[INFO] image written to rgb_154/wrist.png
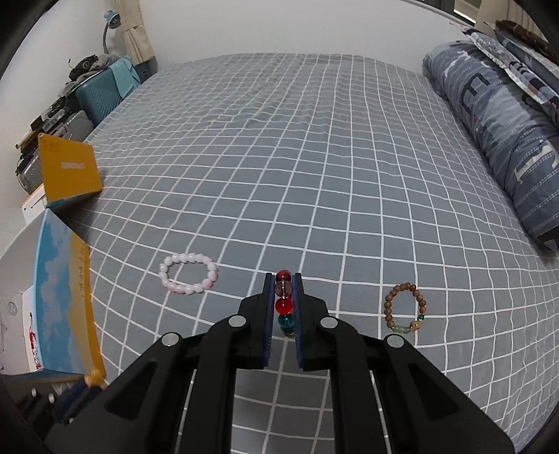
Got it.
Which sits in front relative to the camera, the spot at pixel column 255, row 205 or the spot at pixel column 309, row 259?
the spot at pixel column 309, row 259
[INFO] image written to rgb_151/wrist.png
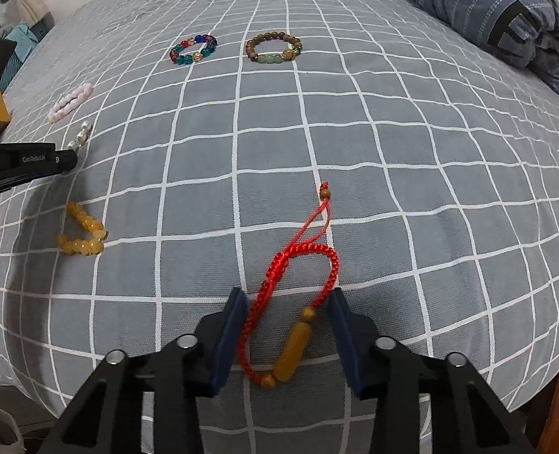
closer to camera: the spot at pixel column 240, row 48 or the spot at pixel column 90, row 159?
the spot at pixel column 90, row 159
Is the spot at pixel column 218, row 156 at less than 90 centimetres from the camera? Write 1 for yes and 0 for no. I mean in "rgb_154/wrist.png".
1
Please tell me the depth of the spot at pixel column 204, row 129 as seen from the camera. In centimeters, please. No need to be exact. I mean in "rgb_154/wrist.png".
about 47 centimetres
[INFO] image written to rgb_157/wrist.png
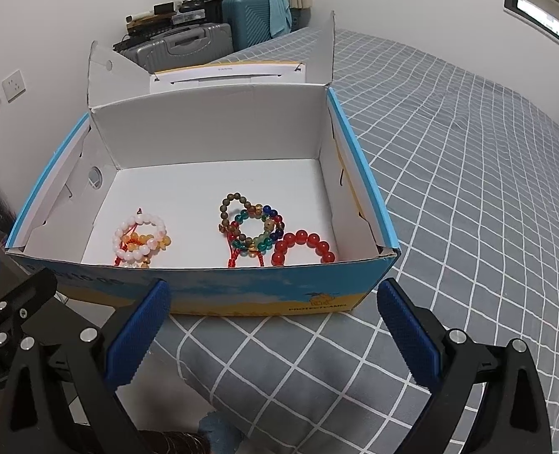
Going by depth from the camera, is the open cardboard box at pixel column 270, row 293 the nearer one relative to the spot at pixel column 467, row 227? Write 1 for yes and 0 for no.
1
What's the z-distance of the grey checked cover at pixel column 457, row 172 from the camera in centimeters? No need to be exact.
about 38 centimetres
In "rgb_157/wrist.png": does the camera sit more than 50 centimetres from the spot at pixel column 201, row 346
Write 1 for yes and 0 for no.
0
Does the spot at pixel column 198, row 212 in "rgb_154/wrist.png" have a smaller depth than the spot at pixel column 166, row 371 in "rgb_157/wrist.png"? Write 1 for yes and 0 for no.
1
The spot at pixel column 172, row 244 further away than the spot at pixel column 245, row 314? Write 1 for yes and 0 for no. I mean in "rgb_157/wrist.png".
1
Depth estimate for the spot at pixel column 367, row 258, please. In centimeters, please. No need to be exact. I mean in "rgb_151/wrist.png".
about 13 centimetres
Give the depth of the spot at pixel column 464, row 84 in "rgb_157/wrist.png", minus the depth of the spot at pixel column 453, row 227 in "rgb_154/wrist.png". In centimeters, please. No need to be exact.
41 centimetres
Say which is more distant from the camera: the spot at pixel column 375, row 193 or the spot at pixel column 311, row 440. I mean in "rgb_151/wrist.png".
the spot at pixel column 375, row 193
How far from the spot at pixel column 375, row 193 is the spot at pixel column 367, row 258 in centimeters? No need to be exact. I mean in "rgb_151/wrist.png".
about 4 centimetres
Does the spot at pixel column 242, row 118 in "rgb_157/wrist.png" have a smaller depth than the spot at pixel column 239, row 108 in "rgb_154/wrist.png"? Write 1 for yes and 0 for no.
1
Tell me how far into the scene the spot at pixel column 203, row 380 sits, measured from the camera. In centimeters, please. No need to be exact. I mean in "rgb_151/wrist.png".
about 6 centimetres
